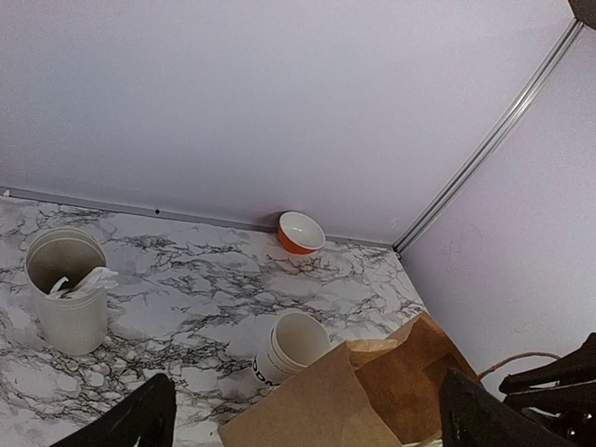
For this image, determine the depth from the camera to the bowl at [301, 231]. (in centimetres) approximately 76.6 cm
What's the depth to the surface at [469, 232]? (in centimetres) approximately 83.5 cm
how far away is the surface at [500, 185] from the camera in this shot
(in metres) approximately 0.761 m
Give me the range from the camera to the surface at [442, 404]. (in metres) approximately 0.088 m
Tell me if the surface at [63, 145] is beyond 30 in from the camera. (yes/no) no
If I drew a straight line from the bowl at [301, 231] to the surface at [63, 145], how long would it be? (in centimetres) approximately 56.3 cm
